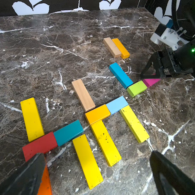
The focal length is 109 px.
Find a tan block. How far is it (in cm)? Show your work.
Position in the image: (82, 95)
Edges: (75, 80), (90, 109)
Size in pixels = √((90 - 75)² + (109 - 80)²) = 33 px
Physical size ≈ 9.1 cm
Distance = focal length × physical size / size in pixels = 109 × 9.1 / 33 = 30.1 cm
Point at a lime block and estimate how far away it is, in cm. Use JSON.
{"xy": [136, 88], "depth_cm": 33.3}
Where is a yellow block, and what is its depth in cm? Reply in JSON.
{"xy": [87, 160], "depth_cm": 22.1}
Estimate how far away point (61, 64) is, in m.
0.343
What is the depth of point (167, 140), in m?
0.288
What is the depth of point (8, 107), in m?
0.255
